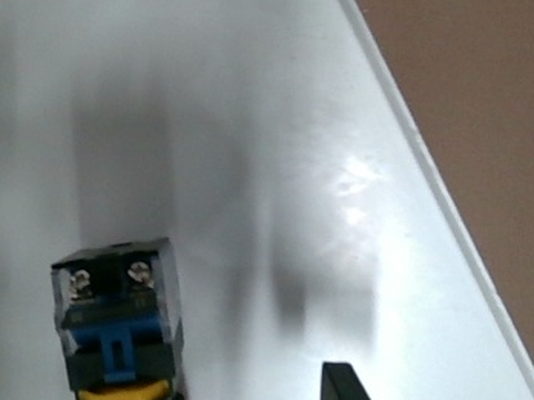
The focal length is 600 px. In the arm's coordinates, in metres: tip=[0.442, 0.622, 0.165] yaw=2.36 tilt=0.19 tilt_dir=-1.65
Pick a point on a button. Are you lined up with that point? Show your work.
Button: pixel (141, 396)
Spot straight below the gripper: (152, 376)
Gap right in the picture: about 0.000 m
Gap up in the picture: about 0.000 m
Picture right, in the arm's axes = (cos(yaw), sin(yaw)) = (cos(2.36), sin(2.36)) = (-0.710, 0.704)
Picture up, in the arm's axes = (-sin(yaw), cos(yaw)) = (-0.704, -0.710)
Move = gap right * picture right + gap up * picture up = 0.000 * (-0.710, 0.704) + 0.000 * (-0.704, -0.710) = (0.000, 0.000) m
Target = tip + move = (0.442, 0.622) + (0.000, 0.000) = (0.442, 0.622) m
Length of the move = sqrt(0.000^2 + 0.000^2) = 0.000 m
Lined up (within 0.02 m)? 0.000 < 0.02, so yes
